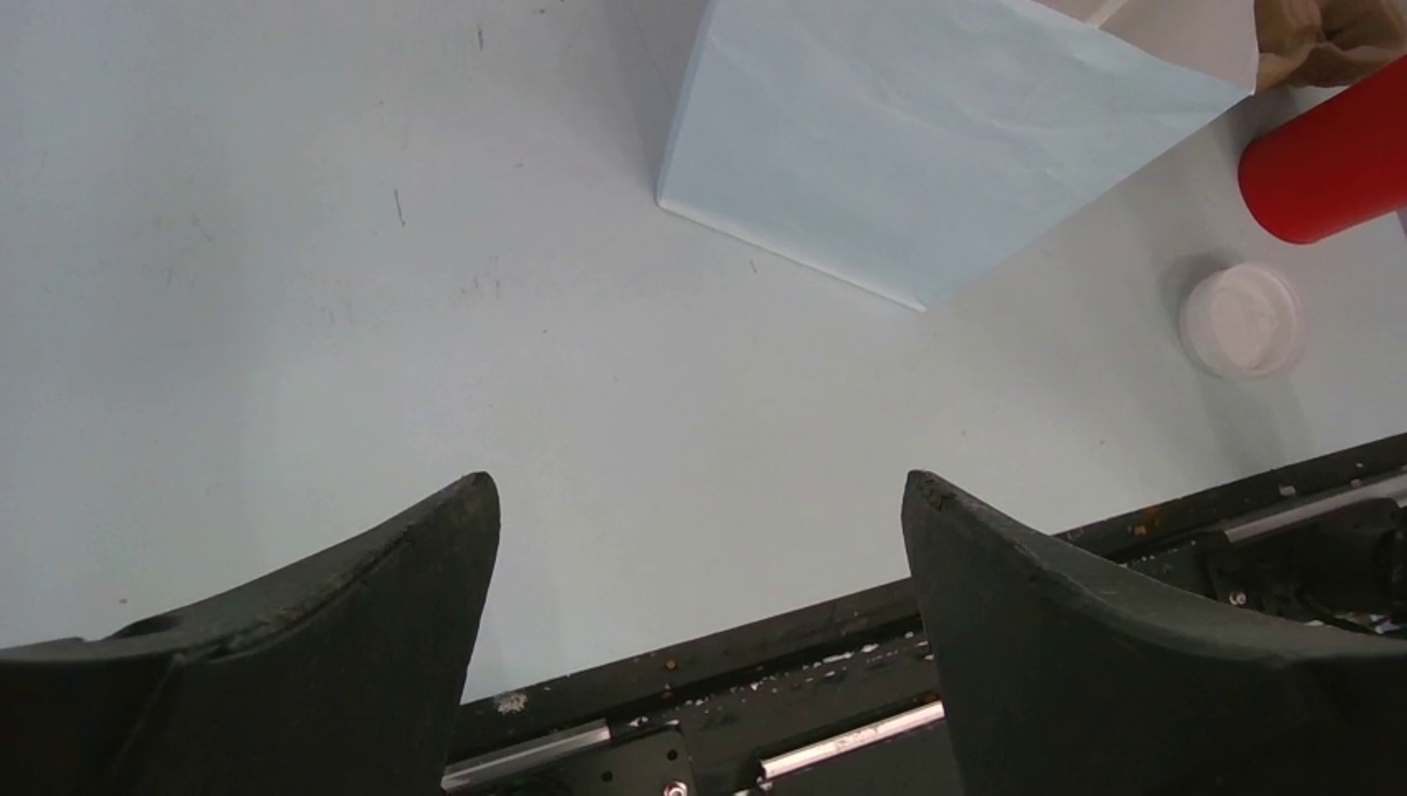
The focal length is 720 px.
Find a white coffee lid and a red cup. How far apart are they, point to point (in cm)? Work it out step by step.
White coffee lid: pixel (1243, 314), depth: about 56.5 cm
Red cup: pixel (1326, 166), depth: about 55.8 cm
Gap in the image plane: about 13.1 cm
Depth gap = 56.5 - 55.8 = 0.7 cm
Distance = sqrt(gap in the image plane^2 + depth gap^2) = sqrt(13.1^2 + 0.7^2) = 13.1 cm
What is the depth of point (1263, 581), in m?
0.539
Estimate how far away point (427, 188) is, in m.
0.471
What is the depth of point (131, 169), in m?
0.434
